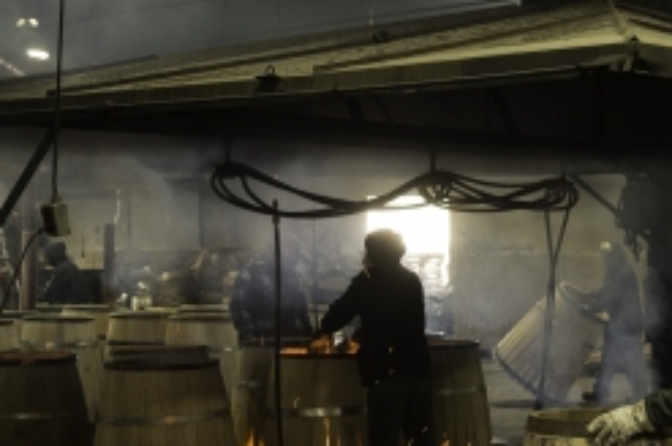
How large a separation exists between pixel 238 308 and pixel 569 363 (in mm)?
7134

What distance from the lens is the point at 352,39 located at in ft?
31.5

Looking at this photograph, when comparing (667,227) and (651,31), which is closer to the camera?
(651,31)

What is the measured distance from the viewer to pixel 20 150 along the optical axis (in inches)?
485

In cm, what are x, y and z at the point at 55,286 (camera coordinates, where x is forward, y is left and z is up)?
(1956, 364, -85)

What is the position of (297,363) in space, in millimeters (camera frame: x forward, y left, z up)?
(10226, 264, -979)

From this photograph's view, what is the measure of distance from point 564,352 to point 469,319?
10.2 meters

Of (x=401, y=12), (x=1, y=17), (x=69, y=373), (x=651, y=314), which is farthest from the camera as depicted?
(x=401, y=12)

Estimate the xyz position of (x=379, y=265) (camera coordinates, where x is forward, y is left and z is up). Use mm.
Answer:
(9870, -295, -285)

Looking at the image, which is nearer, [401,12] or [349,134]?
[349,134]

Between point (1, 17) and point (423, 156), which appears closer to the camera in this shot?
point (423, 156)

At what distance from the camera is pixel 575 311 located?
60.6ft

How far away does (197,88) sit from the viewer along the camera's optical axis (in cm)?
785

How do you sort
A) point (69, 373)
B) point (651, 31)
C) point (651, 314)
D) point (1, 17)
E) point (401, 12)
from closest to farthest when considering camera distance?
point (651, 31)
point (69, 373)
point (651, 314)
point (1, 17)
point (401, 12)

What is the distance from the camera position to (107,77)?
9.75 m

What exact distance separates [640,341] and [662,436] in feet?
36.6

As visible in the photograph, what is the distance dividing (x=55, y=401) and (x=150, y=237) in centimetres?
2047

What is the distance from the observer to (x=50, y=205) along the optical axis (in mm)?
7595

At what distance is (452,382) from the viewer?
10.7m

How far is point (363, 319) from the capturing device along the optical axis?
9.98 meters

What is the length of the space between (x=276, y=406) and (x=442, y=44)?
125 inches

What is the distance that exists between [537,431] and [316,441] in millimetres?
4355

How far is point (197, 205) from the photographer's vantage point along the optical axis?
22.7 m
